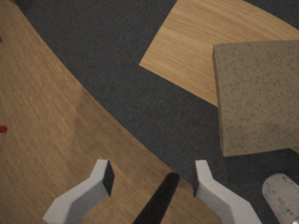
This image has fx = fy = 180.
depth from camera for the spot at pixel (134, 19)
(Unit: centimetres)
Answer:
31.3
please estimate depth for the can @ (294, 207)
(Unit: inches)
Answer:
5.1
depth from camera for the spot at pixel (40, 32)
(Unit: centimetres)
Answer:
41.3
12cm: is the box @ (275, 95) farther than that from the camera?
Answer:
yes
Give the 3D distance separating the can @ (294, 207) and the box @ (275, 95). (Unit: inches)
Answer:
5.7
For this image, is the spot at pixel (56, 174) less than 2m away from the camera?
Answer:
yes
